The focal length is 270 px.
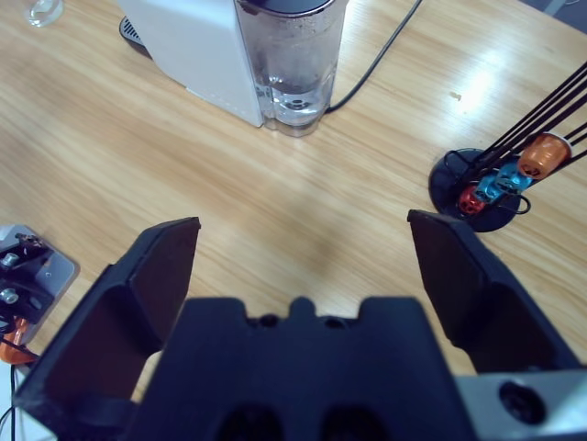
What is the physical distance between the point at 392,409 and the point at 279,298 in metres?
0.28

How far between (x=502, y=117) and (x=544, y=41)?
168mm

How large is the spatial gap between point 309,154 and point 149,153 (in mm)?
215

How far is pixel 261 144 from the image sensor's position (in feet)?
1.20

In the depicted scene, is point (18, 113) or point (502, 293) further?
point (18, 113)

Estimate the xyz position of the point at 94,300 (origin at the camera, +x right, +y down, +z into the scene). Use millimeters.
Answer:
(-50, 16, 65)

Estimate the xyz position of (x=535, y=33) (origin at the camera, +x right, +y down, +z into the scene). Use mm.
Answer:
(363, -310, 403)

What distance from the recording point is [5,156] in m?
0.37

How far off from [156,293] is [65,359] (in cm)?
3.0

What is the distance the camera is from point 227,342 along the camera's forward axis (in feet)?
0.17

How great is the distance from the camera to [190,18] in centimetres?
25.0

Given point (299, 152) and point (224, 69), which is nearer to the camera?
point (224, 69)

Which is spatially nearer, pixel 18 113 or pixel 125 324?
pixel 125 324

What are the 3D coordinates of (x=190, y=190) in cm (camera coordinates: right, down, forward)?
(-14.3, -5.5, 35.1)

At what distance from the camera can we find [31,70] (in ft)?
1.31

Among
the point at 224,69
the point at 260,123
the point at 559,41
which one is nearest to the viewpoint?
the point at 224,69

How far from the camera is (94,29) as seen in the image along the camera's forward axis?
1.369ft

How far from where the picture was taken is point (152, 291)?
82mm

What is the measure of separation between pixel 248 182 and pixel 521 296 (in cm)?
32.3

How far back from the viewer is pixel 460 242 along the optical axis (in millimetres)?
84

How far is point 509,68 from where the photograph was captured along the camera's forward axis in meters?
0.39

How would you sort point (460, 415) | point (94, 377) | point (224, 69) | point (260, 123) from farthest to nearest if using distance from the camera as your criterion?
point (260, 123) → point (224, 69) → point (94, 377) → point (460, 415)

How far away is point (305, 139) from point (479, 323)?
330 mm
